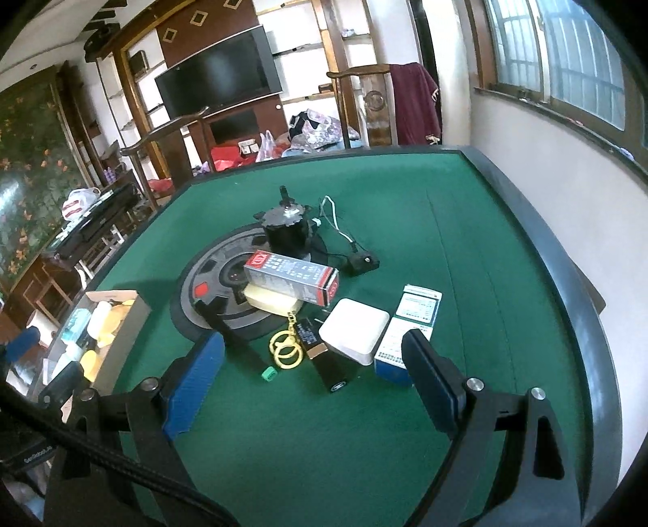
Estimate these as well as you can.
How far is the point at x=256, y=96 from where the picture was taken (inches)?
~67.1 inches
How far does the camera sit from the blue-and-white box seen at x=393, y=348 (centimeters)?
~16.7 centimeters
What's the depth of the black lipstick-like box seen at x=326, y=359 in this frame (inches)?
~7.8 inches
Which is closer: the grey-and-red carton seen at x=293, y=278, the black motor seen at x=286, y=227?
The grey-and-red carton
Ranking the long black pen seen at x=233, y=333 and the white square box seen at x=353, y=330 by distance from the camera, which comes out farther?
The long black pen
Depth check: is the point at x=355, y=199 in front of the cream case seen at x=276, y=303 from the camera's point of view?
No
